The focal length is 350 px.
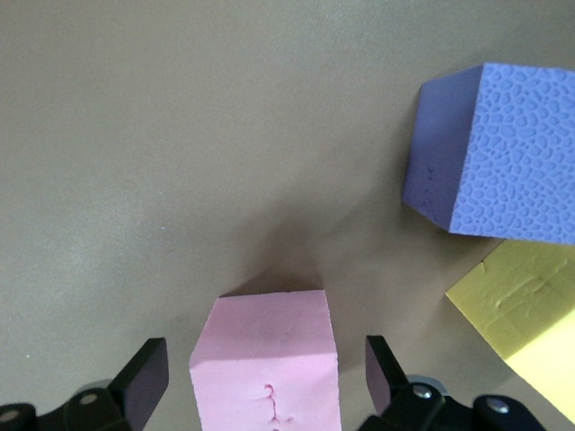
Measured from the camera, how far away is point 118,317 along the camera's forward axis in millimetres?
205

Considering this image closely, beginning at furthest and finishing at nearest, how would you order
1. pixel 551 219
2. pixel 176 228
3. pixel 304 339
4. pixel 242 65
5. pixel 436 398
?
1. pixel 176 228
2. pixel 242 65
3. pixel 304 339
4. pixel 551 219
5. pixel 436 398

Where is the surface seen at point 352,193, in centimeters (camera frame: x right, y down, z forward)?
(3.4, -1.3, 18.6)

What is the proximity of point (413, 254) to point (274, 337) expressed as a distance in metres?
0.09

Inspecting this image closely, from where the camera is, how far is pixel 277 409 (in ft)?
0.48

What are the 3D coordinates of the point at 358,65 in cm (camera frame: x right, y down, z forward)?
(3.4, -7.5, 17.1)

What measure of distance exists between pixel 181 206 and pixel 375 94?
4.64 inches

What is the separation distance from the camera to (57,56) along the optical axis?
6.80 inches

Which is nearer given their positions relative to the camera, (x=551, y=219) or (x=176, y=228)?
(x=551, y=219)

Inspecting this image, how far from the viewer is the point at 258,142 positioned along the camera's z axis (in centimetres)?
18.1

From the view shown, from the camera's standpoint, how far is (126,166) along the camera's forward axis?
18.5 centimetres

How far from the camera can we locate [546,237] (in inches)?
5.06

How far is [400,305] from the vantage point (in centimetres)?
20.2

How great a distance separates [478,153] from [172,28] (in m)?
0.15

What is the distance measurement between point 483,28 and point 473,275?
0.415ft

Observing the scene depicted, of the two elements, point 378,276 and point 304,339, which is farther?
point 378,276

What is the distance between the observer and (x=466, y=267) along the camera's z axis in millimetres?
196

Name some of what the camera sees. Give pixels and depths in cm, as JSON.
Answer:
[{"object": "pink foam cube", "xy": [267, 365], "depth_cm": 14.1}]
